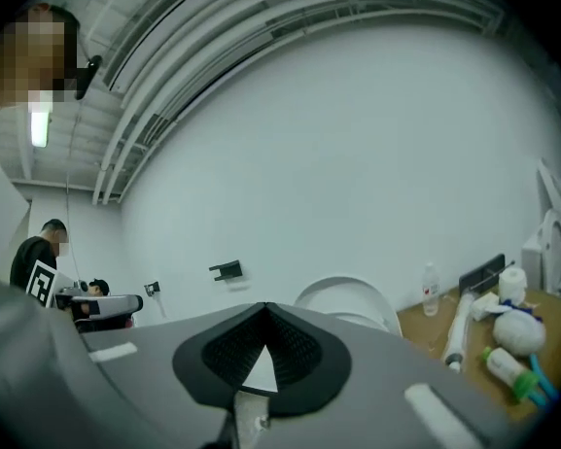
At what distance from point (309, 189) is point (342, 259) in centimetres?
35.3

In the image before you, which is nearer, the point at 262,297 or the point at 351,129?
the point at 351,129

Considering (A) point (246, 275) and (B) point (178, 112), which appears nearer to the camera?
(A) point (246, 275)

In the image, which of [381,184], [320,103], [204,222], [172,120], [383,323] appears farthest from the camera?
[172,120]

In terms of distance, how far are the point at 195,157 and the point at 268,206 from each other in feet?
2.493

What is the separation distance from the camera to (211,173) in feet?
2.988

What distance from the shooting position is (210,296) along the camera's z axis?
0.888m

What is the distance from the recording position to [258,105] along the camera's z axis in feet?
2.636

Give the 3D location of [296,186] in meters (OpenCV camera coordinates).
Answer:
(0.076, -0.188, 0.704)

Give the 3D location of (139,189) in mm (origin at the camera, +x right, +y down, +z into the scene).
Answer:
(-1763, -464, 1375)

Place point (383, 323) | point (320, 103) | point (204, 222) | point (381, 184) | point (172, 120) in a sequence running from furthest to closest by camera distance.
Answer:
1. point (172, 120)
2. point (204, 222)
3. point (320, 103)
4. point (381, 184)
5. point (383, 323)

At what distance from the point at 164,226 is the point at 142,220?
59.5cm

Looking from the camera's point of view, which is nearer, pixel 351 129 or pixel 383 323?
pixel 383 323

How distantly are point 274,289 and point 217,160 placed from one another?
34.78 inches

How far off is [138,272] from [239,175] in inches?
73.49

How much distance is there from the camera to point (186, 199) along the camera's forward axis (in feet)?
3.275

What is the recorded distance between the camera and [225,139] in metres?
0.883

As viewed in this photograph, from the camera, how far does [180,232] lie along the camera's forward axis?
3.321ft

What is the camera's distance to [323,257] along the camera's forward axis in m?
0.647

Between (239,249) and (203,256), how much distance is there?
31.8cm

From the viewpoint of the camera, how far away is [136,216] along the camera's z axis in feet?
4.508

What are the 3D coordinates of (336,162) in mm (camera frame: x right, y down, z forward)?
(261, -286, 636)

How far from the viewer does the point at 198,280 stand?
929 mm
